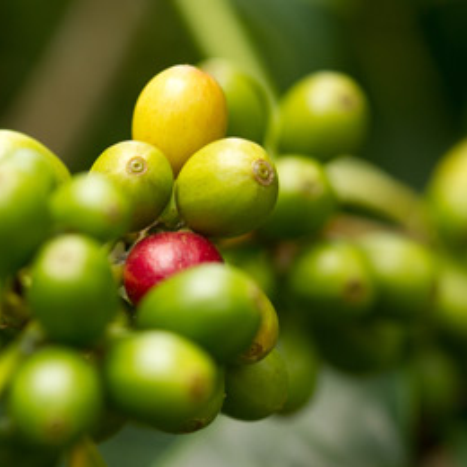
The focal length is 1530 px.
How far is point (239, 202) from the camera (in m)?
0.185
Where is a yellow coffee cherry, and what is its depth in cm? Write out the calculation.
Position in the image: (180, 114)
Opposite edges: (153, 144), (209, 76)
Size in pixels = sqrt((209 - 153)^2 + (144 - 76)^2) = 88 px
True size ≈ 1.1 cm
Depth = focal length * true size / size in pixels = 1530 * 1.1 / 88 = 19.1 cm
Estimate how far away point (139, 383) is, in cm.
16.6
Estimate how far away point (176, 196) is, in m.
0.190
